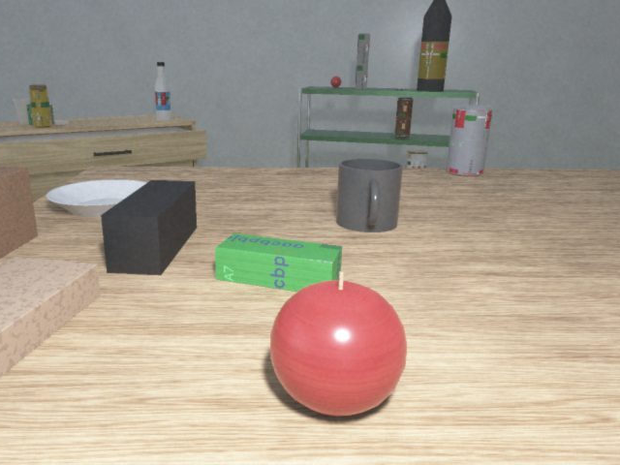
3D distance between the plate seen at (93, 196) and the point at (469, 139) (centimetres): 63.7
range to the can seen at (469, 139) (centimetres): 92.3
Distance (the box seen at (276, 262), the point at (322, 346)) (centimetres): 19.4
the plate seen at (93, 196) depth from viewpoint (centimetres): 72.2
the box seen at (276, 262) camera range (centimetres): 45.7
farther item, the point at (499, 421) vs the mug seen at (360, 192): mug seen at (360, 192)
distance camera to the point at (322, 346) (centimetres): 27.0
